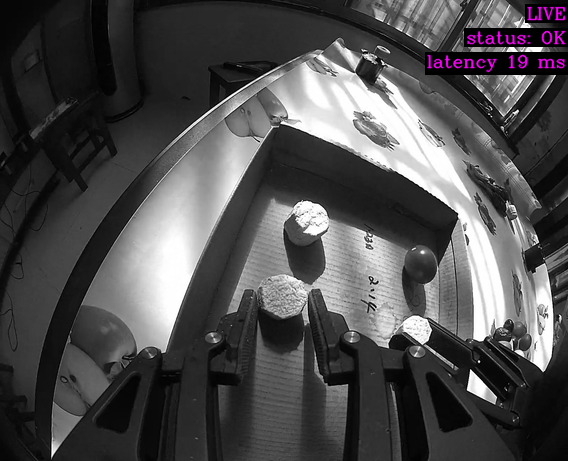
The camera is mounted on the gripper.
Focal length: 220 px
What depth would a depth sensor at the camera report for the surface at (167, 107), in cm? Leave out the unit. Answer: 126.1
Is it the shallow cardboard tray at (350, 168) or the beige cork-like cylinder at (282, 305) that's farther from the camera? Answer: shallow cardboard tray
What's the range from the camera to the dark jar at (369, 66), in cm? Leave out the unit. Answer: 34.5
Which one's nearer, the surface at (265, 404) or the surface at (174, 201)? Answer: surface at (265, 404)
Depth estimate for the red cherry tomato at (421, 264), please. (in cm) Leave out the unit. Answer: 14.5
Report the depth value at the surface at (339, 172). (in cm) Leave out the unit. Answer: 17.5
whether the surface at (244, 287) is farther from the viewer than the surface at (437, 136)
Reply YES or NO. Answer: NO
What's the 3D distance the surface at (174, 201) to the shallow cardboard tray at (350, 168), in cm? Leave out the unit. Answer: 13.8
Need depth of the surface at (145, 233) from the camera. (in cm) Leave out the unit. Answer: 11.4
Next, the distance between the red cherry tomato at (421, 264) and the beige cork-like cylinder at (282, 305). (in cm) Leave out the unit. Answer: 11.3
